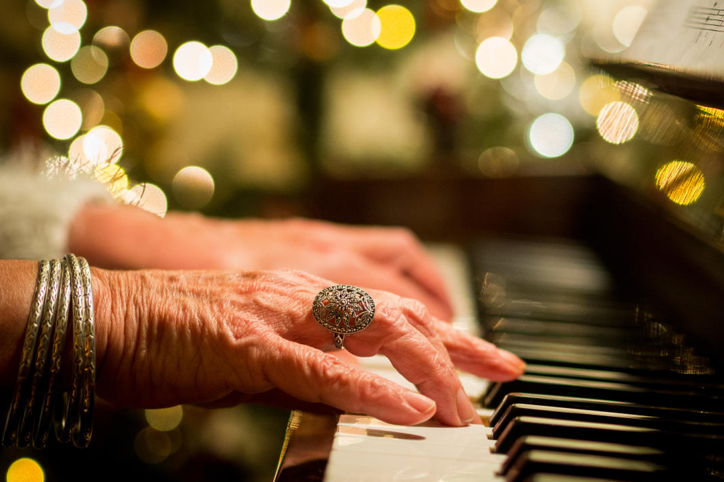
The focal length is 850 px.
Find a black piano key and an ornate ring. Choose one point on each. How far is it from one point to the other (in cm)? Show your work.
Black piano key: pixel (633, 407), depth ≈ 31.9 cm
Ornate ring: pixel (343, 310), depth ≈ 30.9 cm
Gap in the image plane ≈ 11.4 cm
Depth gap = 31.9 − 30.9 = 1.0 cm
Total distance = √(gap in the image plane² + depth gap²) = √(11.4² + 1.0²) = 11.4 cm
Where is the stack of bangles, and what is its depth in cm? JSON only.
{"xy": [55, 361], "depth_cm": 29.8}
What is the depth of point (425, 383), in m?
0.309
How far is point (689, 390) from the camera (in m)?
0.333
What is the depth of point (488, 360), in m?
0.332
